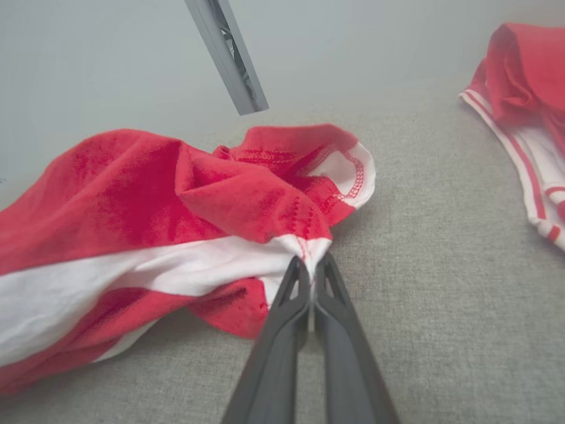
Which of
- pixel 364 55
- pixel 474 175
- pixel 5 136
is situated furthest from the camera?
pixel 5 136

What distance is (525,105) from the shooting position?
0.518 ft

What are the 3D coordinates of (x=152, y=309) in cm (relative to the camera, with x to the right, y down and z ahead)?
(-5.8, 4.3, 13.1)

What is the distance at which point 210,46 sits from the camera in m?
0.621

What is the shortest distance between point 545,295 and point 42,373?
230 mm

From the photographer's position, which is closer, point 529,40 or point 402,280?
point 402,280

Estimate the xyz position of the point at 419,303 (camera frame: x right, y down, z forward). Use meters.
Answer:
(0.059, 0.040, 0.120)

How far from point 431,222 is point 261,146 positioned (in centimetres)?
9.7

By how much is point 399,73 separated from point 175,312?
1.947ft

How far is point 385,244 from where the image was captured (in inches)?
5.81

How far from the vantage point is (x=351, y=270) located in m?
0.143

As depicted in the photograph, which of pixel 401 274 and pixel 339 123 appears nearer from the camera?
pixel 401 274

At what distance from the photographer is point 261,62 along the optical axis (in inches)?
24.75

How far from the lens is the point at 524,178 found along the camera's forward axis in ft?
0.482

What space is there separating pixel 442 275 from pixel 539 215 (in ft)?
0.184

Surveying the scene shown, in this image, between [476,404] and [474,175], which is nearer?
[476,404]

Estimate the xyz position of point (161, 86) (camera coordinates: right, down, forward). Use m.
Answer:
(-0.273, -0.283, 0.705)

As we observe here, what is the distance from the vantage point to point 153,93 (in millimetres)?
723

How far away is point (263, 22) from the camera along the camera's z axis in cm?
57.3

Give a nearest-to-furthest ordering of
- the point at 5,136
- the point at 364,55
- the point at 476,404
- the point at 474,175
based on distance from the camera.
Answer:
1. the point at 476,404
2. the point at 474,175
3. the point at 364,55
4. the point at 5,136

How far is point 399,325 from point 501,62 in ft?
0.653

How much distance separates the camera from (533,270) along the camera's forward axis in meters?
0.113

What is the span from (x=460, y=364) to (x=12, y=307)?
0.173 metres
